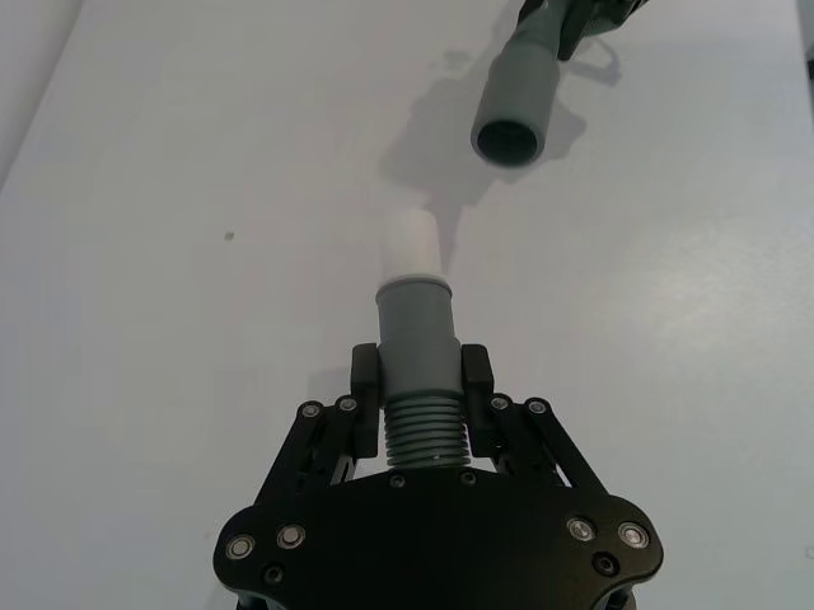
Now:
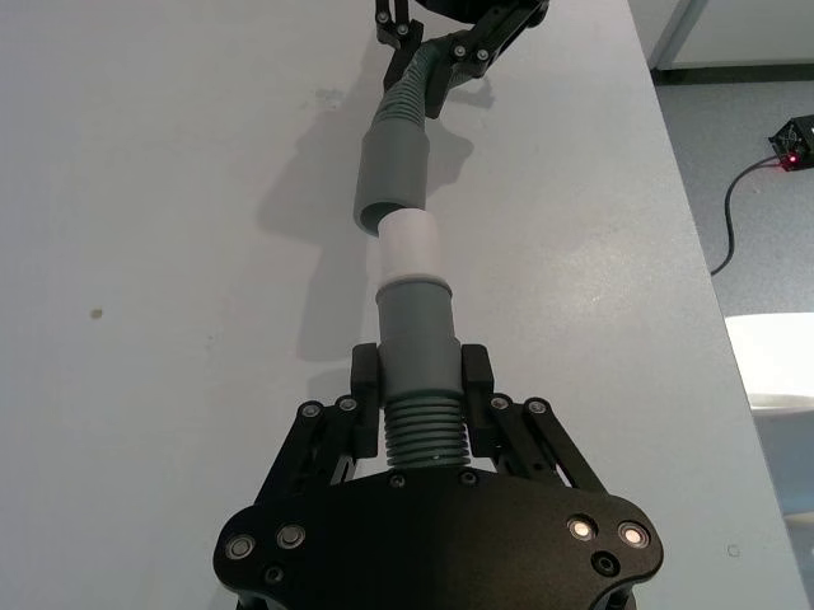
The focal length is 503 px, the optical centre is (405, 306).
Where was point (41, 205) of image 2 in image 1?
[191, 138]
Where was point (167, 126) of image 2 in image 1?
[303, 78]
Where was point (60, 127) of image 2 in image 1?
[214, 72]
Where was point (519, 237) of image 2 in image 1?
[624, 216]
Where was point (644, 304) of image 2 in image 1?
[748, 300]
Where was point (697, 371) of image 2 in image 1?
[798, 377]
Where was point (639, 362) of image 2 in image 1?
[732, 358]
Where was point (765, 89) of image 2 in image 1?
out of view
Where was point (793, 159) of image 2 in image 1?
out of view
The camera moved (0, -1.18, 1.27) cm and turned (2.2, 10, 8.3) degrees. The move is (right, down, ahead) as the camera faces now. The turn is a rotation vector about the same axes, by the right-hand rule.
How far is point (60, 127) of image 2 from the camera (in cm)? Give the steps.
Match in image 1: (214, 72)
Lens distortion: small
Without the rotation = (214, 72) rotated by (-2.2, -10, -8.3) degrees = (76, 113)
Disparity in x = 76 - 60 = 16 px
Pixels from centre = 76 - 405 = -329 px
Depth = (focal length · move right - pixels from centre · move ahead) / disparity = (503 · 0 - (-329) · 1.27) / 16 = (0 - (-417.83)) / 16 = 417.83 / 16 = 26.1 cm
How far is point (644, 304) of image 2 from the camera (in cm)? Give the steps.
Match in image 1: (748, 300)
Lens distortion: small
Without the rotation = (748, 300) rotated by (-2.2, -10, -8.3) degrees = (629, 280)
Disparity in y = 280 - 304 = -24 px
Pixels from centre = 280 - 306 = -26 px
Depth = (focal length · move down - pixels from centre · move ahead) / disparity = (503 · (-1.18) - (-26) · 1.27) / (-24) = (-593.54 - (-33.02)) / (-24) = -560.52 / (-24) = 23.4 cm
